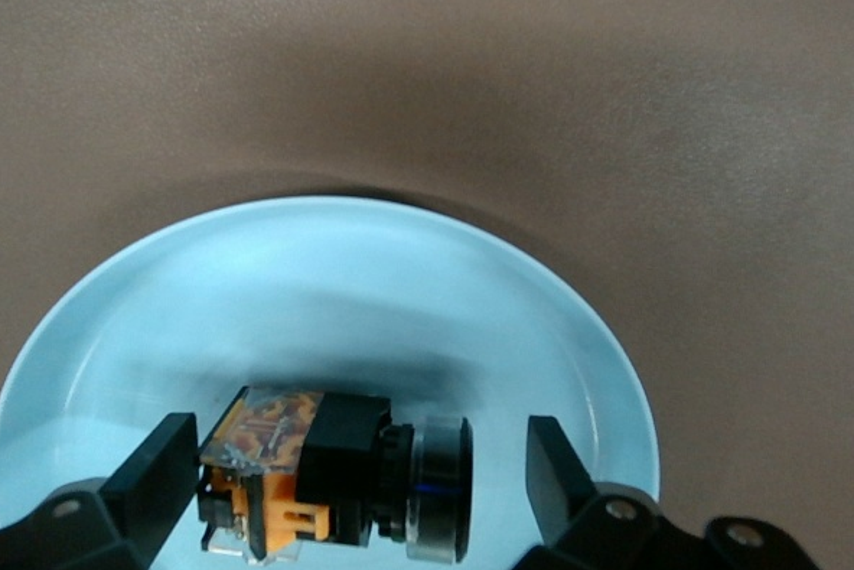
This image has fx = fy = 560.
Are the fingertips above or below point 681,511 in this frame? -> above
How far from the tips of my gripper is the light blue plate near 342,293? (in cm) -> ~4.7 cm
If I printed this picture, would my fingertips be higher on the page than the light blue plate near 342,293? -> no
